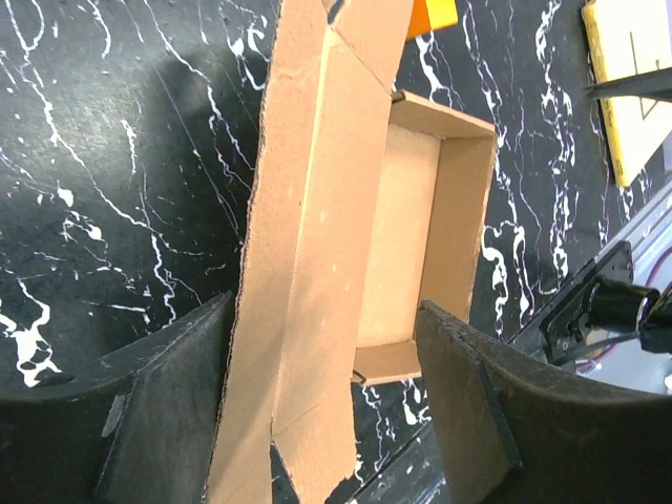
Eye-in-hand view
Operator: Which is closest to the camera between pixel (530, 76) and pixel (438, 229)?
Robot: Pixel (438, 229).
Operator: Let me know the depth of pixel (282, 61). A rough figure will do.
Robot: 0.13 m.
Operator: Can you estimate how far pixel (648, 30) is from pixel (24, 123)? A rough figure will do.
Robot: 0.60 m.
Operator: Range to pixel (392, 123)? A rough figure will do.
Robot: 0.30 m.
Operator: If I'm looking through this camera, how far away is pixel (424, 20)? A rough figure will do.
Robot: 0.28 m.
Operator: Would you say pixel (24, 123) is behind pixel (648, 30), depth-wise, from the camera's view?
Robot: No.
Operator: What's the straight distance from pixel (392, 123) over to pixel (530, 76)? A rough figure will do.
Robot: 0.19 m.
